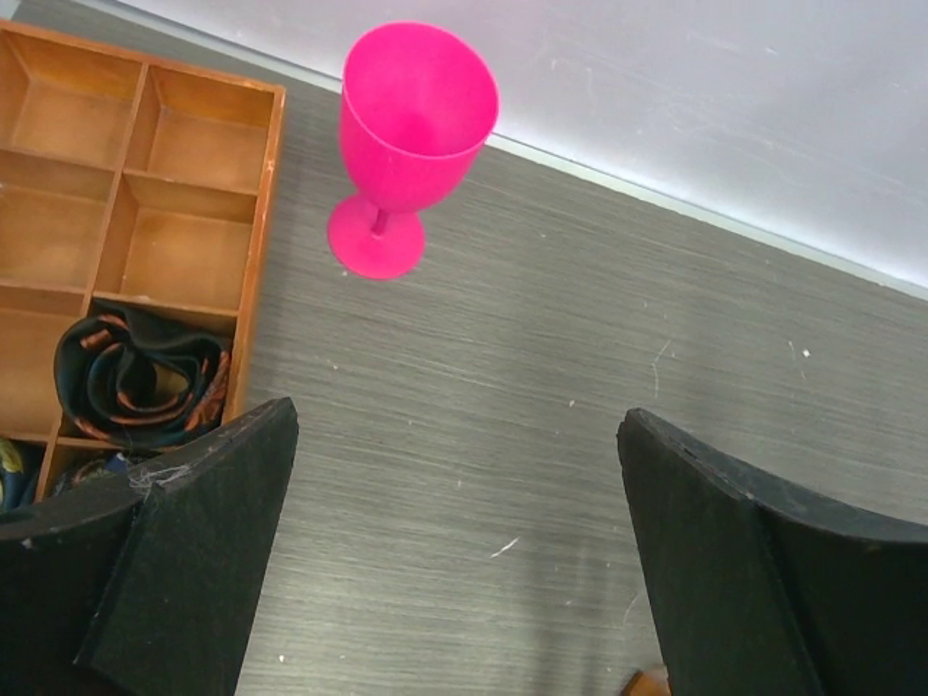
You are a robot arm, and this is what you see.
**Which edge of the photo, left or right, is the wooden tray @ (139, 158) farther from?**
Right.

**Which side border of the image, right or left, has less space between it and the wooden tray @ (139, 158)?**
Left.

